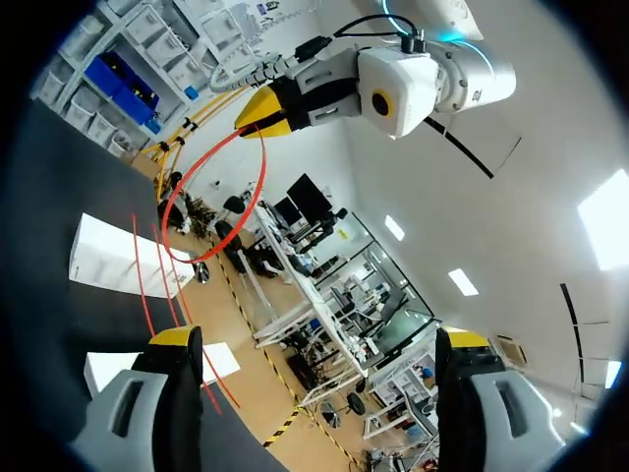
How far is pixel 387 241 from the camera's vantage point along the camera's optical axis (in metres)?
5.791

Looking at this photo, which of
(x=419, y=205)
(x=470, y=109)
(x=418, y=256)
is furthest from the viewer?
(x=418, y=256)

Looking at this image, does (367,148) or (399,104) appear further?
(367,148)

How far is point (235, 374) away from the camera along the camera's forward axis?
124.7cm

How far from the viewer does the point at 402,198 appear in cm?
336.3

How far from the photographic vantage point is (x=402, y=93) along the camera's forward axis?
4.66 inches

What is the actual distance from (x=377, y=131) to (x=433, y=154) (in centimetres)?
100.3

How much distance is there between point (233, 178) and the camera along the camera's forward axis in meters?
2.784

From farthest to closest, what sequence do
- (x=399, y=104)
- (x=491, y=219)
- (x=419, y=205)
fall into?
(x=419, y=205)
(x=491, y=219)
(x=399, y=104)

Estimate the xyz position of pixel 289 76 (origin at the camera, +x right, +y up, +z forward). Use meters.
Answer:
(-0.026, 0.141, 0.135)

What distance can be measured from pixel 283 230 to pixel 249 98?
5.517 feet

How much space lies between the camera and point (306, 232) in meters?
3.304

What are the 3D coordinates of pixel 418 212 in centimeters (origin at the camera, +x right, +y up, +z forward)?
(163.2, 46.0, 314.2)

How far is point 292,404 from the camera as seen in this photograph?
1462 mm

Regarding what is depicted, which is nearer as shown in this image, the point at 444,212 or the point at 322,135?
the point at 444,212

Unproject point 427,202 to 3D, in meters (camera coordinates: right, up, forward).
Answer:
(1.558, 0.560, 2.688)

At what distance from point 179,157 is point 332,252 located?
15.716 ft

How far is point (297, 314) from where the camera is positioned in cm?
180.8

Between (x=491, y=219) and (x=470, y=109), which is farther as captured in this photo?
(x=491, y=219)

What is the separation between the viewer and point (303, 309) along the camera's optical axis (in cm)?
179.6

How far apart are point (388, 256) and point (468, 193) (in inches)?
168.66

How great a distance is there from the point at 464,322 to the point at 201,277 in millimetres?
5118

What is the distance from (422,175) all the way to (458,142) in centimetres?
95.5
